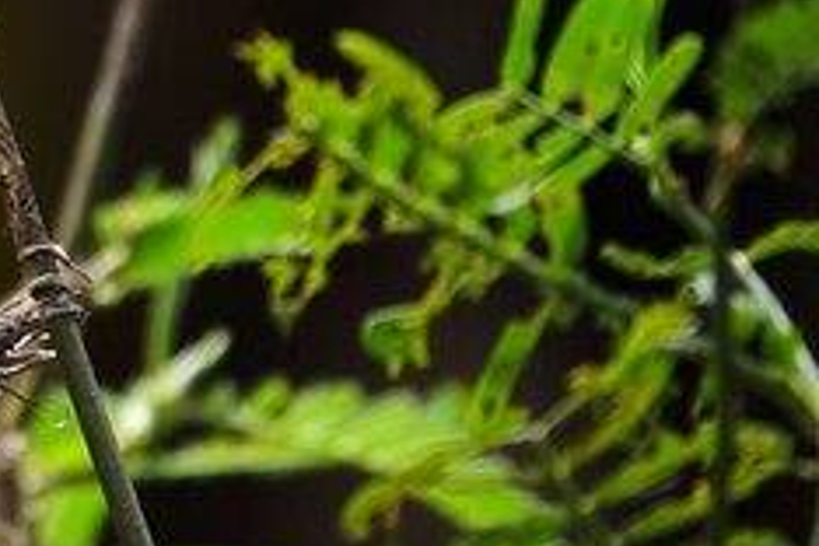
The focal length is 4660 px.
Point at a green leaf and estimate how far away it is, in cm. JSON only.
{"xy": [355, 446], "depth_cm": 111.6}
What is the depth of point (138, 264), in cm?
116.0
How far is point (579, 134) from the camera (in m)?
0.917
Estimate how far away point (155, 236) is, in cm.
116.8
